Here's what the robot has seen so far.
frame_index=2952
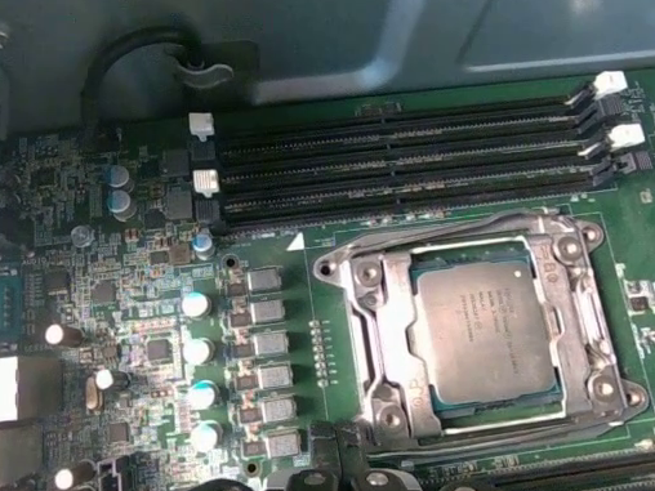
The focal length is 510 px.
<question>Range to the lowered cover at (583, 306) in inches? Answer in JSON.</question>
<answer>{"value_in": 6.8}</answer>
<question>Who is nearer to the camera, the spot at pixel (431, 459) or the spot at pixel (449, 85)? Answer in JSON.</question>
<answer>{"value": "spot at pixel (431, 459)"}</answer>
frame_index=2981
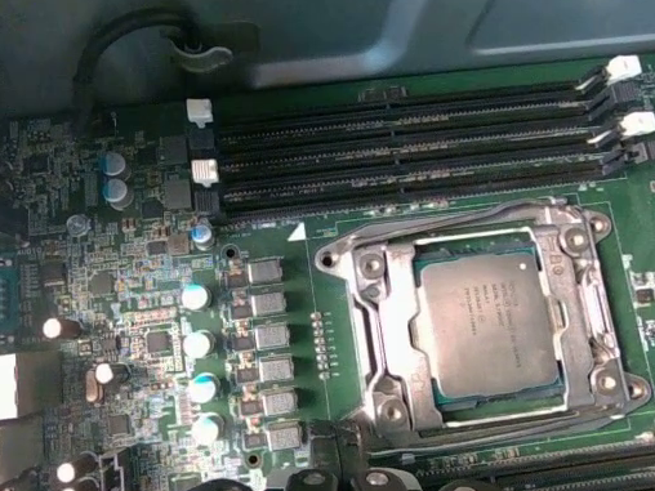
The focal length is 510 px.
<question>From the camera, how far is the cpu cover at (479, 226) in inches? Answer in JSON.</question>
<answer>{"value_in": 6.9}</answer>
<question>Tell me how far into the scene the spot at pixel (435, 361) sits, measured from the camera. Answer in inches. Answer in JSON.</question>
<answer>{"value_in": 6.3}</answer>
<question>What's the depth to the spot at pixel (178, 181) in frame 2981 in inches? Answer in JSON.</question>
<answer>{"value_in": 6.6}</answer>
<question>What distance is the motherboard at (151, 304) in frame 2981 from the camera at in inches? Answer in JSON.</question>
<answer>{"value_in": 6.5}</answer>
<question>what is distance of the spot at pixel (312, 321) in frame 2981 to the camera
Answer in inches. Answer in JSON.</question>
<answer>{"value_in": 6.6}</answer>
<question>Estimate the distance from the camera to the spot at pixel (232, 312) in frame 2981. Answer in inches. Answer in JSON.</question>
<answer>{"value_in": 6.5}</answer>
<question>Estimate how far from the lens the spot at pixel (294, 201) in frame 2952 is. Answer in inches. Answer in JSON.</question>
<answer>{"value_in": 7.0}</answer>
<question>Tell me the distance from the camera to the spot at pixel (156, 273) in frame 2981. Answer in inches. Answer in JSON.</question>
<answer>{"value_in": 6.6}</answer>
